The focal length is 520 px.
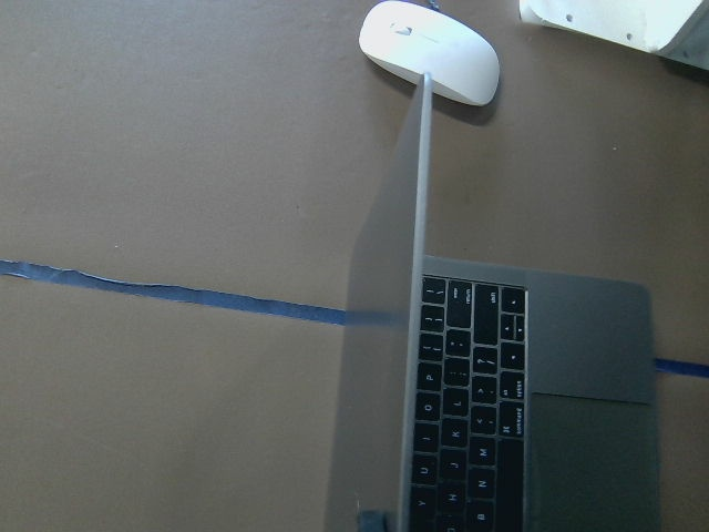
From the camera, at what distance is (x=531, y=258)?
0.38m

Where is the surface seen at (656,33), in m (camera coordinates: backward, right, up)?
(-0.447, 0.263, 0.205)

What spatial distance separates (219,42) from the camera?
0.36 metres

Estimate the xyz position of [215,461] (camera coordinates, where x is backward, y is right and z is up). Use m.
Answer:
(-0.302, -0.082, -0.113)

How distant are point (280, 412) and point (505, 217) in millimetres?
214

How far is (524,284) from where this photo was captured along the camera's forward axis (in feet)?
1.19

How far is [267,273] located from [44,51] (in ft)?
0.66

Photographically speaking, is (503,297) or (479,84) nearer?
(503,297)

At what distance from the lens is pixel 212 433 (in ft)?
1.00

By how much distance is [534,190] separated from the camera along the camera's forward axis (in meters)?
0.40

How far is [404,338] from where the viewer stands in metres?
0.18

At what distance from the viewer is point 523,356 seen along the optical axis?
13.59 inches

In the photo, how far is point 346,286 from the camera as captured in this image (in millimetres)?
345

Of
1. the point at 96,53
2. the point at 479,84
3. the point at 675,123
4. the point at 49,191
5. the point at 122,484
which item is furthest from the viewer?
the point at 675,123

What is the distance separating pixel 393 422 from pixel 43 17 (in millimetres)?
342

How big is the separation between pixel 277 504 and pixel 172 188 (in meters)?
0.20

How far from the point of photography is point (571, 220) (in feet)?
1.31

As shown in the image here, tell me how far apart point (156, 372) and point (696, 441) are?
381 millimetres

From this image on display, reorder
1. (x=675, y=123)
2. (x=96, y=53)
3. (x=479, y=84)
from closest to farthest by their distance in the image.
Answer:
1. (x=96, y=53)
2. (x=479, y=84)
3. (x=675, y=123)

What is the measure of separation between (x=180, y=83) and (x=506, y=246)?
256mm

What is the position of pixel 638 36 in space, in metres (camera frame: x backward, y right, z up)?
(-0.453, 0.251, 0.206)

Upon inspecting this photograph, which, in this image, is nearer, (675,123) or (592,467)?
(592,467)
